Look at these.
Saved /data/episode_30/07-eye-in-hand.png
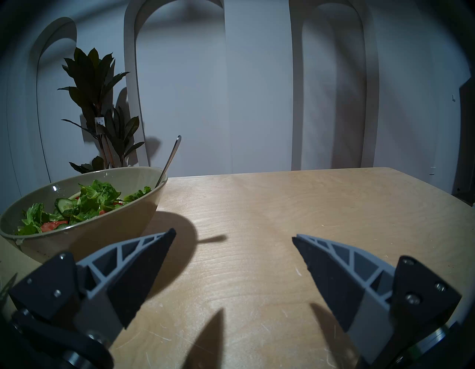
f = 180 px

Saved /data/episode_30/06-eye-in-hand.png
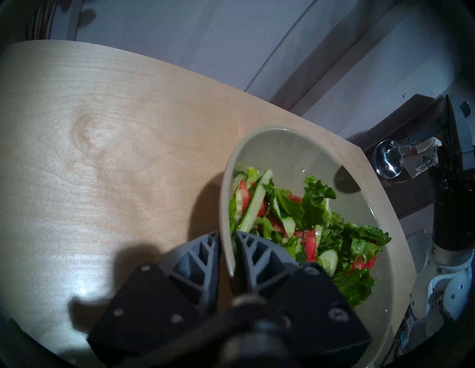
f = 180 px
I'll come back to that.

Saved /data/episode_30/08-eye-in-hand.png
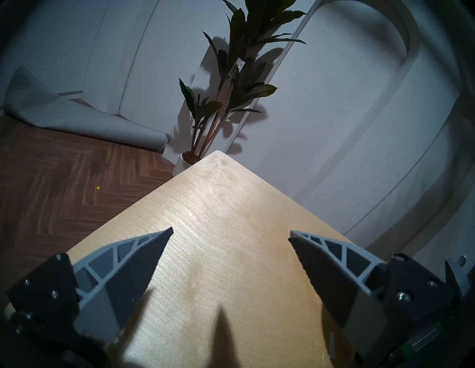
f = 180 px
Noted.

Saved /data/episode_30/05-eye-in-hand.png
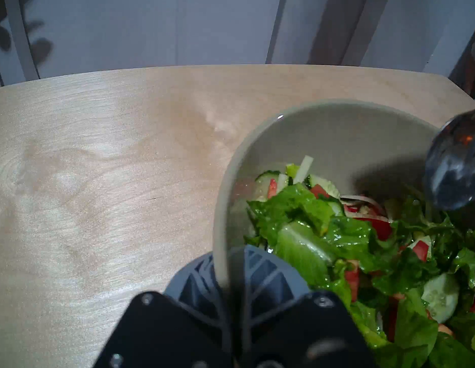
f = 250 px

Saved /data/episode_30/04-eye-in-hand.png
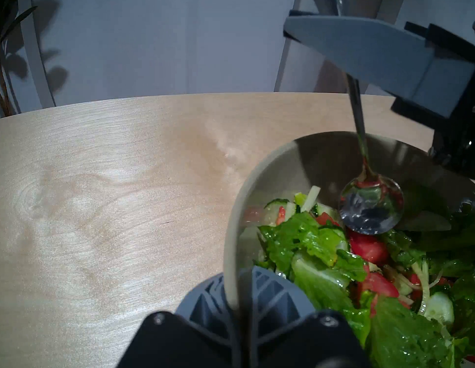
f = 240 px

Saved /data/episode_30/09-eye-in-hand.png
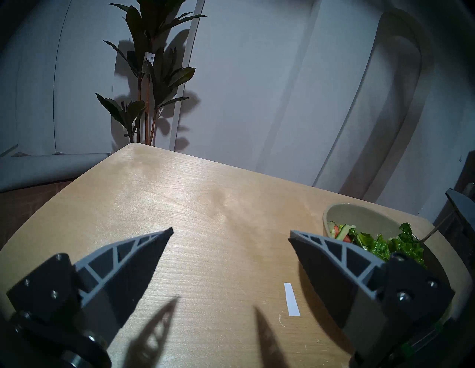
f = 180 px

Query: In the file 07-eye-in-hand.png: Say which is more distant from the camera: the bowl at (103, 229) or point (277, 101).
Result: point (277, 101)
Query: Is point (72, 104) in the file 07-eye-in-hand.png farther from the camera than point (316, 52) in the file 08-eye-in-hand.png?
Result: yes
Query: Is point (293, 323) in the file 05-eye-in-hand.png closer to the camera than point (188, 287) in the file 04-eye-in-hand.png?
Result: yes
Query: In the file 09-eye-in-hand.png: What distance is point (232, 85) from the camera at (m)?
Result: 1.41
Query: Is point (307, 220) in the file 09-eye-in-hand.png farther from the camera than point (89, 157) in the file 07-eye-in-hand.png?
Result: no
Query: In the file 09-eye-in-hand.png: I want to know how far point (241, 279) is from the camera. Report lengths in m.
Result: 0.22
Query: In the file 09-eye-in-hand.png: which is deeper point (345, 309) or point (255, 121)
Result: point (255, 121)
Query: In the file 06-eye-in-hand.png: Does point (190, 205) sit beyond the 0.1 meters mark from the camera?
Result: yes
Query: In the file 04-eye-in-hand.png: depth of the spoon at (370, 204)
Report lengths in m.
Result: 0.16
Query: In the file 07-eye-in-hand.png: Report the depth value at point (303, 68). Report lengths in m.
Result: 1.45
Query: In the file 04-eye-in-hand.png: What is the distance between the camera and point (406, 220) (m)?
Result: 0.17
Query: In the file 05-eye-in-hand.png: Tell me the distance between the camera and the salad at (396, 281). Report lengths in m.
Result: 0.14
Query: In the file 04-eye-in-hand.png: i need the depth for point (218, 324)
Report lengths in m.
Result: 0.08
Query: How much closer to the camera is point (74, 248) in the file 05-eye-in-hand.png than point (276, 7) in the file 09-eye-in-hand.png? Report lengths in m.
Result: 0.95
